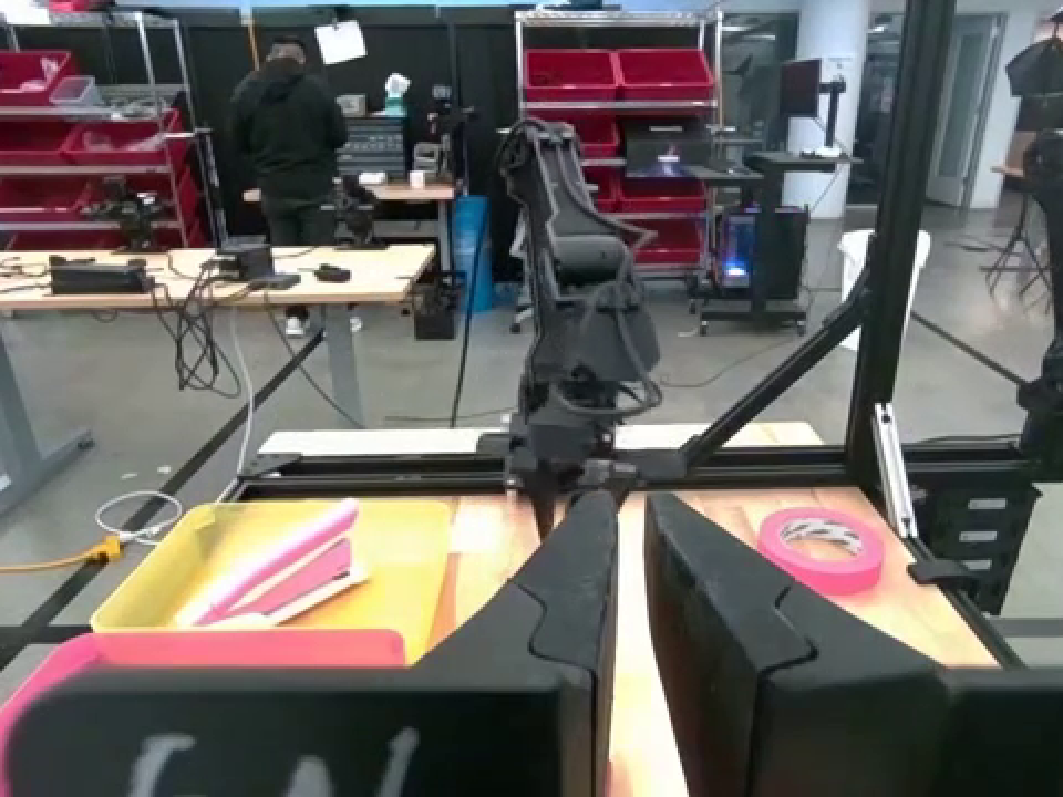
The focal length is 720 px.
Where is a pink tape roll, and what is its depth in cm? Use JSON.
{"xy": [836, 576], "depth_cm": 66.3}
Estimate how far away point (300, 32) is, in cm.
390.7
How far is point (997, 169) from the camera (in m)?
4.665
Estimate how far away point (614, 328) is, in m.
0.543
